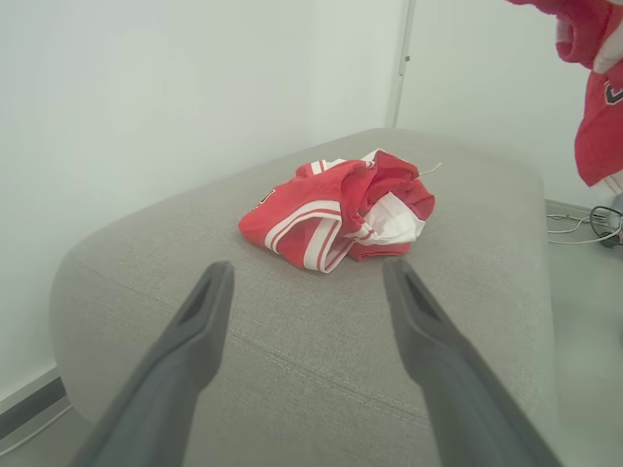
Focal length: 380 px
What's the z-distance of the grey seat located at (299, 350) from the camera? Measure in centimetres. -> approximately 31.0 centimetres
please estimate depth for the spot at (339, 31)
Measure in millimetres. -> approximately 1140 millimetres
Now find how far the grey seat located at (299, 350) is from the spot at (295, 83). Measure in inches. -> approximately 34.4 inches
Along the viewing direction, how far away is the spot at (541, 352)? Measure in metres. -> approximately 0.328 metres
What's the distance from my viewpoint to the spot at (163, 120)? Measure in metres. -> approximately 0.692 metres
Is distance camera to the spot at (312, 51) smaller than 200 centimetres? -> yes
